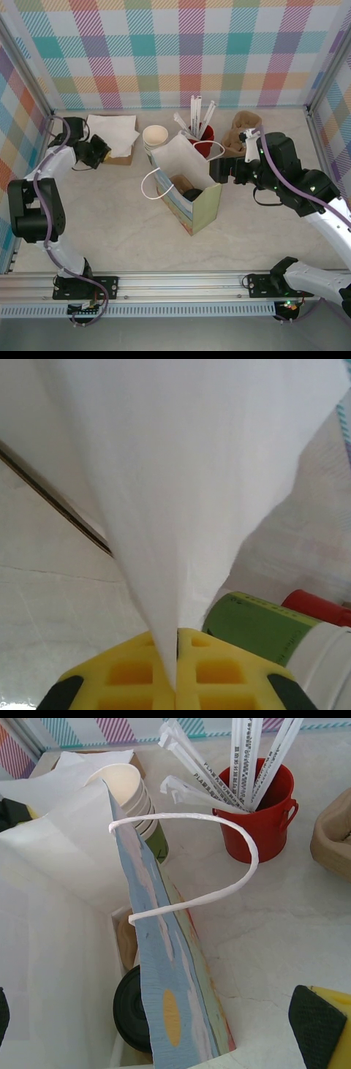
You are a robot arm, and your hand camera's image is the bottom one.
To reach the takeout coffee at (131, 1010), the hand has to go left.
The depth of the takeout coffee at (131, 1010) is 286 millimetres.
